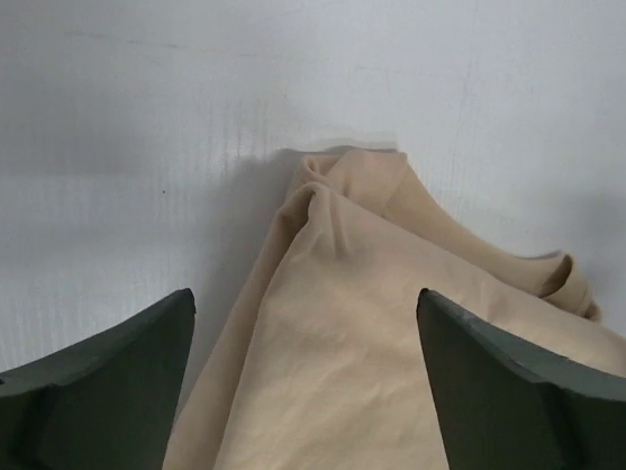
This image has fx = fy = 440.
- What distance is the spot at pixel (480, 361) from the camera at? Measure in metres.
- Approximately 0.093 m
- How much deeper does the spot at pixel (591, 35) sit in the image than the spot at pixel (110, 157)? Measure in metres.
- Approximately 0.096 m
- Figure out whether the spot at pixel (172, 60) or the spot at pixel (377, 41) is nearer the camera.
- The spot at pixel (172, 60)
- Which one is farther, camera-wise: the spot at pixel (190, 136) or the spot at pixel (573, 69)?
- The spot at pixel (573, 69)
